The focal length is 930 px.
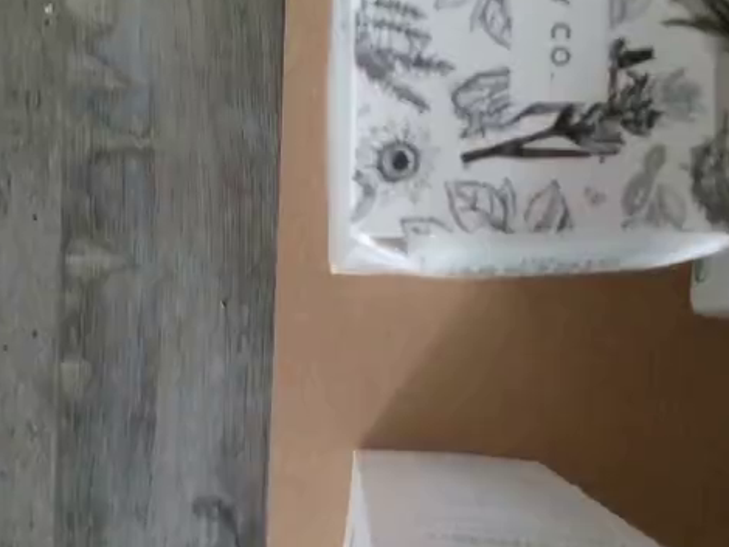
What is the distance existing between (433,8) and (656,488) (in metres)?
0.233

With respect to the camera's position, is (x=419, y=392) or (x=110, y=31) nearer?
(x=419, y=392)

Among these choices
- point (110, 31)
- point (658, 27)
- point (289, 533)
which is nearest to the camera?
point (658, 27)

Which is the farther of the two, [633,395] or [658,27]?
[633,395]

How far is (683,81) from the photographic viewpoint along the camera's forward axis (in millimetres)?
143

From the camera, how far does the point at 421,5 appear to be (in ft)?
0.479

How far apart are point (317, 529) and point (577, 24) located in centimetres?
22.5

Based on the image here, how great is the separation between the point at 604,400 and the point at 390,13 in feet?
0.706

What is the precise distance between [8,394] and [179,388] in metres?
0.070

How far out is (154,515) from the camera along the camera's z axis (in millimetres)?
390

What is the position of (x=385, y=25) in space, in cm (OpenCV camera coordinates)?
(0.3, -3.9, 14.7)

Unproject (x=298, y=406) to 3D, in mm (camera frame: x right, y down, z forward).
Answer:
(-23, 47, 326)

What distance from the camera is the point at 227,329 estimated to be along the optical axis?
39.5cm

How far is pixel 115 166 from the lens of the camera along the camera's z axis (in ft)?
1.289

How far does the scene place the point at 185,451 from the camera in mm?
392

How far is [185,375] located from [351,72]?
266mm

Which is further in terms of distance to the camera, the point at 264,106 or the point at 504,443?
the point at 264,106

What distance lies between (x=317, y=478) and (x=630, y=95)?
21.4cm

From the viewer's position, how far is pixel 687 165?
14.2cm

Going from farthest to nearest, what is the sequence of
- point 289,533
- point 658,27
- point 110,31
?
point 110,31
point 289,533
point 658,27

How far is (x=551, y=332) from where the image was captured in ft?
1.078

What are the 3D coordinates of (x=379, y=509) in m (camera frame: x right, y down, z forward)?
(0.004, 0.057, 0.225)

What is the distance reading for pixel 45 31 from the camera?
1.286ft
